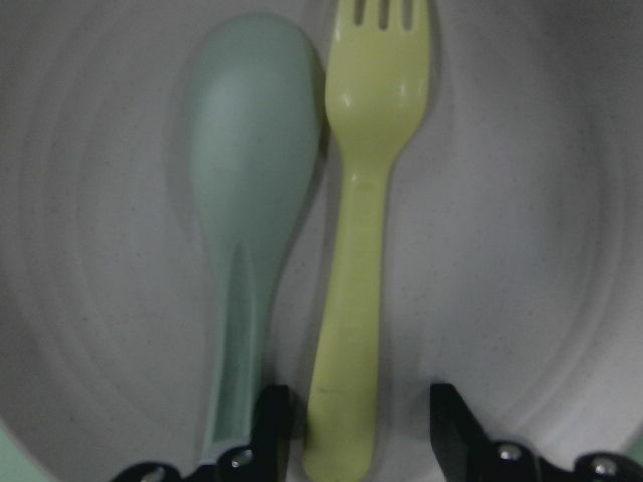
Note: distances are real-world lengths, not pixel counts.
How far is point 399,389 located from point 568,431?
5.2 centimetres

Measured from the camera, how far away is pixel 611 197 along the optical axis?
133 millimetres

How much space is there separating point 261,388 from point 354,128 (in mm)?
89

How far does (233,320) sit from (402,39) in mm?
100

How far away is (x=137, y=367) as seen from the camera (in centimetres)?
15.8

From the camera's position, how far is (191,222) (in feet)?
0.51

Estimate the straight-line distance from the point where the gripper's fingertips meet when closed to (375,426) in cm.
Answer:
1.5

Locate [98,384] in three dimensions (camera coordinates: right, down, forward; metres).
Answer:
(-0.074, 0.047, 0.155)

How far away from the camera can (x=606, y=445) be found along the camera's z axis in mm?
138

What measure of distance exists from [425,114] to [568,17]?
0.05m

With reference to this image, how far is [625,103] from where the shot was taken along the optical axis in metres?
0.13

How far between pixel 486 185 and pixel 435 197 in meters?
0.02

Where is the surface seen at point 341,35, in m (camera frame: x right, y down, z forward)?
(0.005, -0.062, 0.139)

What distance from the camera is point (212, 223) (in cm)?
14.4

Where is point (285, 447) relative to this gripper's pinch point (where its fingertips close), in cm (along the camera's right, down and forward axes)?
(-2.3, 0.4, -1.9)

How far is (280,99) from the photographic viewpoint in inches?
5.43

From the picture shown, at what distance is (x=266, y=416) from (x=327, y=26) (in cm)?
11.8

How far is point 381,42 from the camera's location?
0.14m

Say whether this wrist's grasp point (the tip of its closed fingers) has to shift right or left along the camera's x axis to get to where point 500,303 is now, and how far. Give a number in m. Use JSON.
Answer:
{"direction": "right", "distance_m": 0.043}

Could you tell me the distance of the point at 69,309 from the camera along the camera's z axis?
15.2cm

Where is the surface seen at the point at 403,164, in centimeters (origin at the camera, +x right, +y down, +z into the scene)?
(2.6, -2.5, 14.9)
